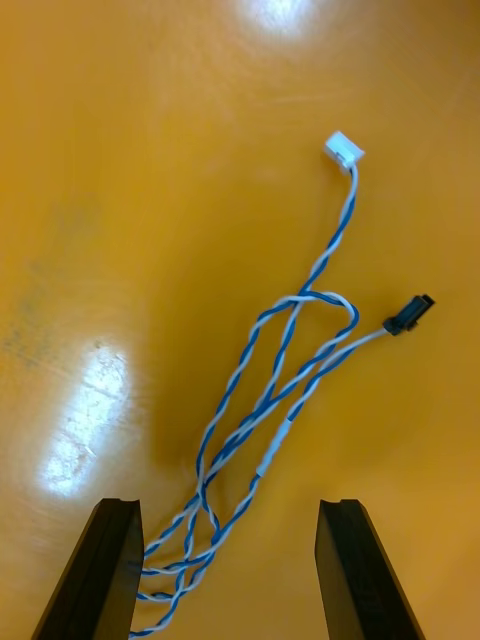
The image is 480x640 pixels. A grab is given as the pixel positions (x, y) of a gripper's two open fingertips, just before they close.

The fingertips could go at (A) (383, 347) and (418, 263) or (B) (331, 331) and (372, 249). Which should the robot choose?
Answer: A

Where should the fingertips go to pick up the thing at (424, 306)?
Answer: [[391, 399], [410, 200]]

